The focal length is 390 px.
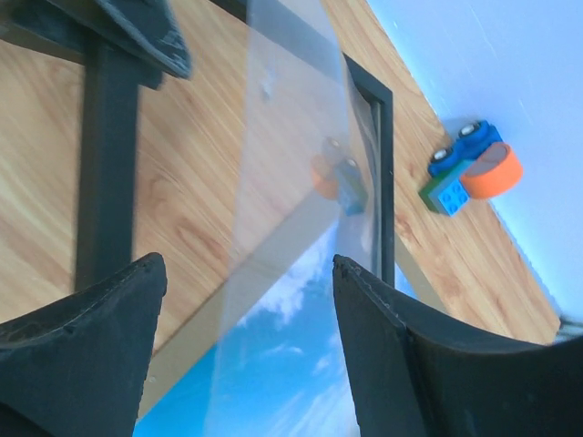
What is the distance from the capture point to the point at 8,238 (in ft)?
0.86

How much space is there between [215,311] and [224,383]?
0.210ft

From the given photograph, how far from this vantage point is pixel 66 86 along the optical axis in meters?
0.29

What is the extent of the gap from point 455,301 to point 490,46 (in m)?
0.31

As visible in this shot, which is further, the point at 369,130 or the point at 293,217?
the point at 369,130

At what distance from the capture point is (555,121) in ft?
1.51

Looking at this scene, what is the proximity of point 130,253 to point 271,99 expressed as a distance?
254 millimetres

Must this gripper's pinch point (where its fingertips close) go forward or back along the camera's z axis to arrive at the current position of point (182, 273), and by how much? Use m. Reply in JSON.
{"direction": "forward", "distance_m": 0.180}

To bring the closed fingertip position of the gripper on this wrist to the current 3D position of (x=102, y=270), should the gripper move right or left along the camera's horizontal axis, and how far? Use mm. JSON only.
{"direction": "left", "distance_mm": 66}

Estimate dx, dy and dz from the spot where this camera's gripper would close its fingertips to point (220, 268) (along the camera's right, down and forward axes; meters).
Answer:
(-0.047, 0.027, 0.199)

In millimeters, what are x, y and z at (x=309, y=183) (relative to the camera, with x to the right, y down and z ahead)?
(18, -36, 405)

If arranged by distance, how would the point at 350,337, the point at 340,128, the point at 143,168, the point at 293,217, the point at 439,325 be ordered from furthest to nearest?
1. the point at 340,128
2. the point at 293,217
3. the point at 143,168
4. the point at 350,337
5. the point at 439,325

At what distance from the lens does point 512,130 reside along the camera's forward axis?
497mm

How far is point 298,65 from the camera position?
0.40m

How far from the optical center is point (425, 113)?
50.9 centimetres

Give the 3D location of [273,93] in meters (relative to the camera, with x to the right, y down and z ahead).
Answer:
(-0.018, -0.125, 0.388)

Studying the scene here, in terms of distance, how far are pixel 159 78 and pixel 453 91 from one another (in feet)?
1.34

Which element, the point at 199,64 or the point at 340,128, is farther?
the point at 340,128

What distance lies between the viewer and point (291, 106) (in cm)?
39.9

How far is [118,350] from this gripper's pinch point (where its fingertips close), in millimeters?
60

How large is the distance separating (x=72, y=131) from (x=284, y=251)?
8.32 inches

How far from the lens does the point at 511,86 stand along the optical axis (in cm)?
45.8

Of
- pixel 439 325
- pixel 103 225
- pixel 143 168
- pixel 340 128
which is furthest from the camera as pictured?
pixel 340 128

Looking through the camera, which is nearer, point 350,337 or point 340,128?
point 350,337

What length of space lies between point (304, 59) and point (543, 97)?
26.9cm

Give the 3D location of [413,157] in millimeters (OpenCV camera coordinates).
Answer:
(149, -75, 493)

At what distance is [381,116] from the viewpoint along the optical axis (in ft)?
1.44
